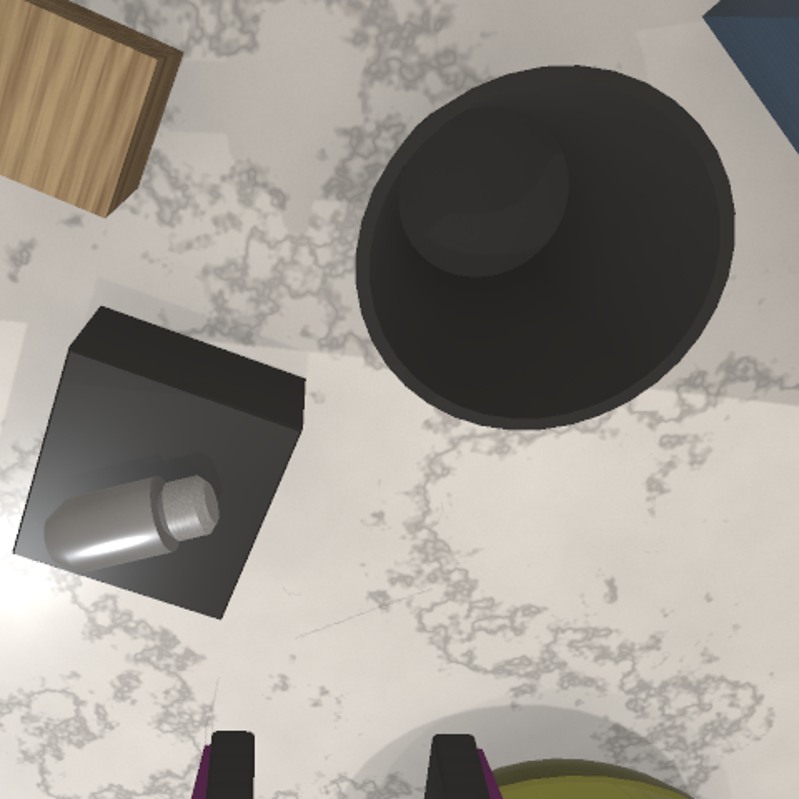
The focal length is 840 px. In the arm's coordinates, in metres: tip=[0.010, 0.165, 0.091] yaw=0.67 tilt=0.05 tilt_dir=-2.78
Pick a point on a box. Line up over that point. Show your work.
Box: at (170, 431)
Going straight down, the gripper lands at: (332, 342)
Gap right in the image ≈ -0.046 m
Gap up in the image ≈ -0.015 m
Image right, in the arm's axes = (cos(yaw), sin(yaw)) = (cos(0.67), sin(0.67)) = (0.784, 0.621)
Image up, in the arm's axes = (-sin(yaw), cos(yaw)) = (-0.621, 0.784)
Move = gap right × image right + gap up × image up = -0.046 × (0.784, 0.621) + (-0.015) × (-0.621, 0.784) = (-0.027, -0.040) m
Target = tip + move = (0.010, 0.165) + (-0.027, -0.040) = (-0.017, 0.125) m
Distance to move = √((-0.027)² + (-0.040)²) = 0.048 m
Already lined up (within 0.02 m)? 0.048 ≥ 0.02, so no
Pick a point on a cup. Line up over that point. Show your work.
Cup: at (545, 247)
Going straight down, the gripper lands at: (332, 342)
Gap right in the image ≈ 0.062 m
Gap up in the image ≈ 0.034 m
Image right, in the arm's axes = (cos(yaw), sin(yaw)) = (cos(0.67), sin(0.67)) = (0.784, 0.621)
Image up, in the arm's axes = (-sin(yaw), cos(yaw)) = (-0.621, 0.784)
Move = gap right × image right + gap up × image up = 0.062 × (0.784, 0.621) + 0.034 × (-0.621, 0.784) = (0.027, 0.065) m
Target = tip + move = (0.010, 0.165) + (0.027, 0.065) = (0.037, 0.230) m
Distance to move = √(0.027² + 0.065²) = 0.070 m
Already lined up (within 0.02 m)? 0.070 ≥ 0.02, so no
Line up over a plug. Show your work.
Plug: at (129, 521)
Going straight down, the gripper lands at: (332, 342)
Gap right in the image ≈ -0.055 m
Gap up in the image ≈ -0.033 m
Image right, in the arm's axes = (cos(yaw), sin(yaw)) = (cos(0.67), sin(0.67)) = (0.784, 0.621)
Image up, in the arm's axes = (-sin(yaw), cos(yaw)) = (-0.621, 0.784)
Move = gap right × image right + gap up × image up = -0.055 × (0.784, 0.621) + (-0.033) × (-0.621, 0.784) = (-0.023, -0.060) m
Target = tip + move = (0.010, 0.165) + (-0.023, -0.060) = (-0.013, 0.105) m
Distance to move = √((-0.023)² + (-0.060)²) = 0.064 m
Already lined up (within 0.02 m)? 0.064 ≥ 0.02, so no
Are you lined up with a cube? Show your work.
Cube: at (64, 100)
Going straight down, the gripper lands at: (332, 342)
Gap right in the image ≈ -0.068 m
Gap up in the image ≈ 0.075 m
Image right, in the arm's axes = (cos(yaw), sin(yaw)) = (cos(0.67), sin(0.67)) = (0.784, 0.621)
Image up, in the arm's axes = (-sin(yaw), cos(yaw)) = (-0.621, 0.784)
Move = gap right × image right + gap up × image up = -0.068 × (0.784, 0.621) + 0.075 × (-0.621, 0.784) = (-0.100, 0.017) m
Target = tip + move = (0.010, 0.165) + (-0.100, 0.017) = (-0.090, 0.182) m
Distance to move = √((-0.100)² + 0.017²) = 0.101 m
Lined up (within 0.02 m)? 0.101 ≥ 0.02, so no
